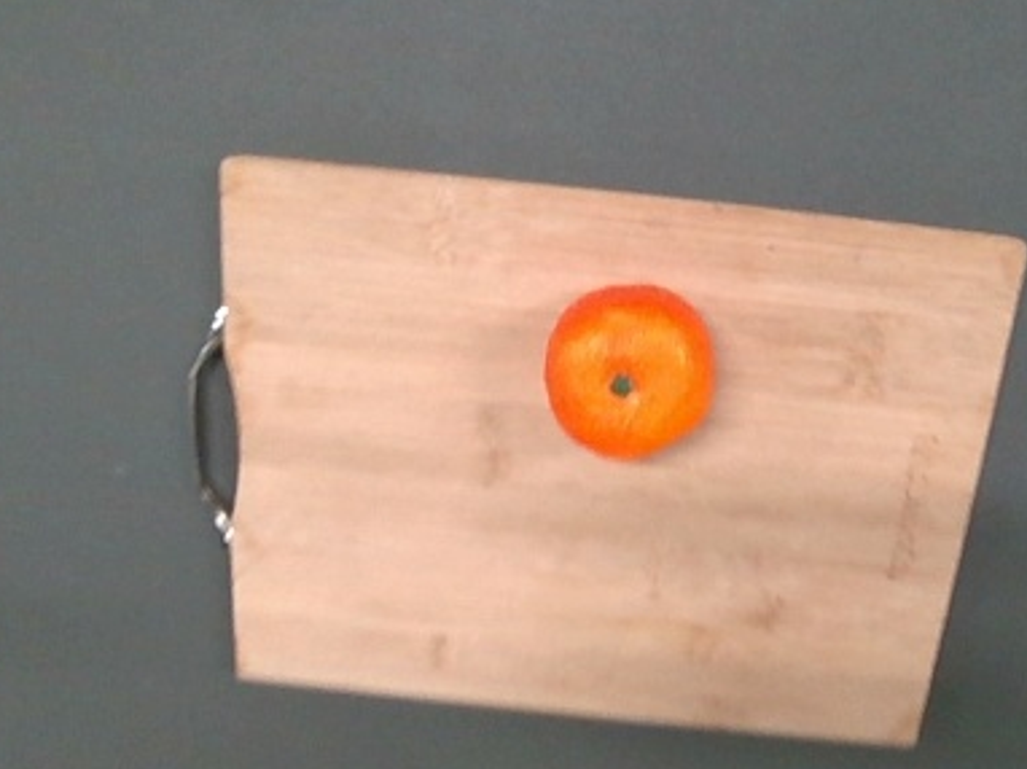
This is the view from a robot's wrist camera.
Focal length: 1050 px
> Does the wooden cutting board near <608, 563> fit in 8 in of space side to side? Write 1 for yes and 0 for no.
0
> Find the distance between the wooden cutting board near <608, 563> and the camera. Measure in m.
0.475 m, roughly.
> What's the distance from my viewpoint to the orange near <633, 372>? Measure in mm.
The depth is 390 mm.
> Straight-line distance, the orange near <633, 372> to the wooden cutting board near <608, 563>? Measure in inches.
Looks like 4.4 in.
